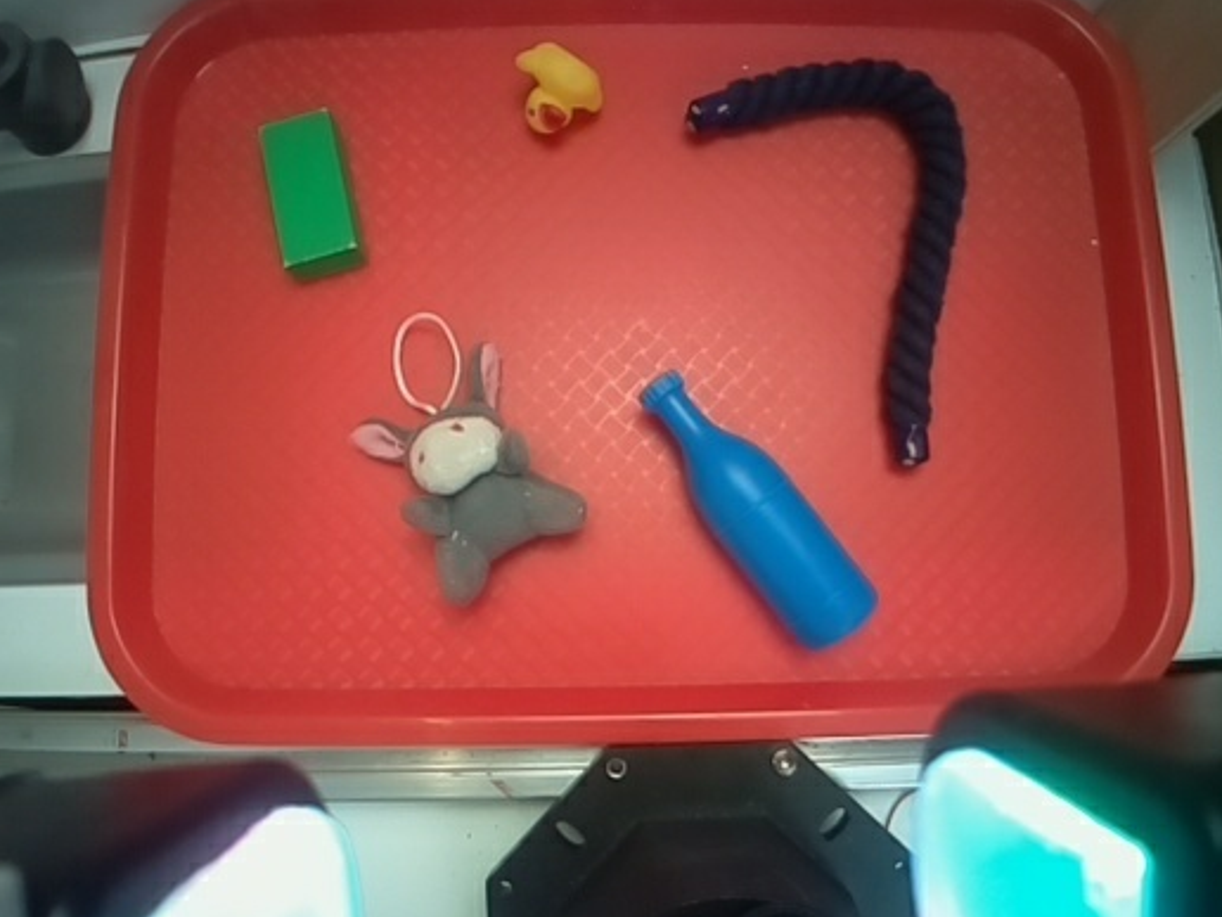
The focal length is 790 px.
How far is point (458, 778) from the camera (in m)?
0.30
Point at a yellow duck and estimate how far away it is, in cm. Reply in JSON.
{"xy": [557, 88], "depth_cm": 29.8}
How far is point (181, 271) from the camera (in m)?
0.30
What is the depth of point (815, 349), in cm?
30.3
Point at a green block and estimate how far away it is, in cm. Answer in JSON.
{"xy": [306, 193], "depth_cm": 29.7}
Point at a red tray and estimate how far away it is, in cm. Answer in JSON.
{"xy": [188, 593], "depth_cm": 29.2}
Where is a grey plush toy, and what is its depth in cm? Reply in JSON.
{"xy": [474, 489], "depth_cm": 28.5}
